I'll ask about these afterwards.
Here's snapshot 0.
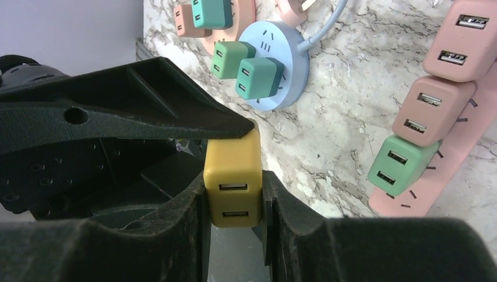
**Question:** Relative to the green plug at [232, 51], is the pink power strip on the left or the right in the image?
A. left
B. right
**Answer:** B.

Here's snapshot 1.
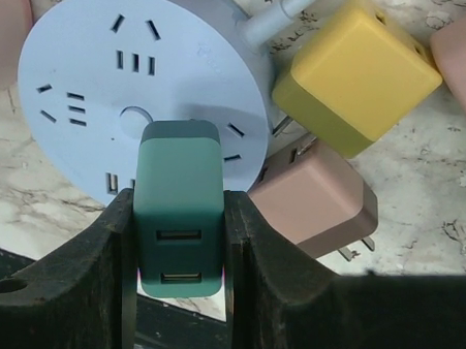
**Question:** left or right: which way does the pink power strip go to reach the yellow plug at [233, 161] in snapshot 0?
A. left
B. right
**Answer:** A.

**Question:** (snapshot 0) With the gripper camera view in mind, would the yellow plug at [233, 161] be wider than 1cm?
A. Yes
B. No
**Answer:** A.

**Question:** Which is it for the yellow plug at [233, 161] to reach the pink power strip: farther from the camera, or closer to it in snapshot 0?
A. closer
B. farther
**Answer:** B.

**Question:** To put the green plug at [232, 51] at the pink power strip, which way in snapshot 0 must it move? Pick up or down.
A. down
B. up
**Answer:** A.

